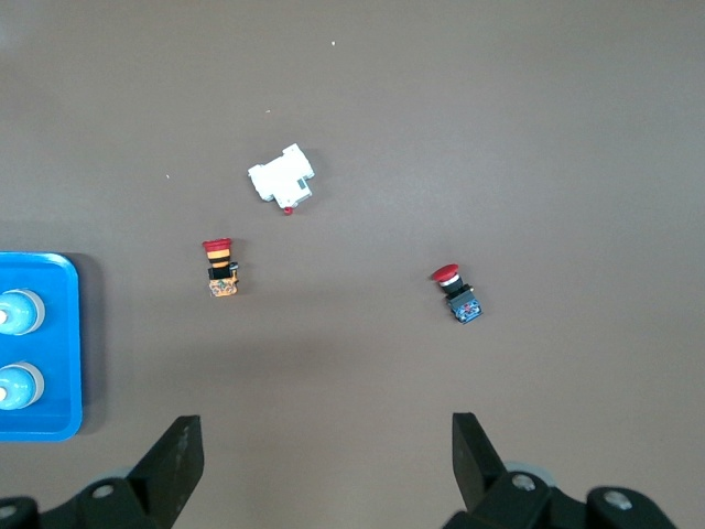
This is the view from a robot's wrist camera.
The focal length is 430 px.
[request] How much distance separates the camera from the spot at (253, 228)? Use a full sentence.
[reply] The scene depth at the spot at (253, 228) is 0.599 metres.
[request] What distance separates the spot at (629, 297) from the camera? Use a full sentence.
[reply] Judging by eye, the spot at (629, 297) is 0.609 metres from the camera.
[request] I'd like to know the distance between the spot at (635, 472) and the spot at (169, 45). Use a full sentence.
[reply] The segment joining the spot at (635, 472) and the spot at (169, 45) has a length of 0.908 metres.
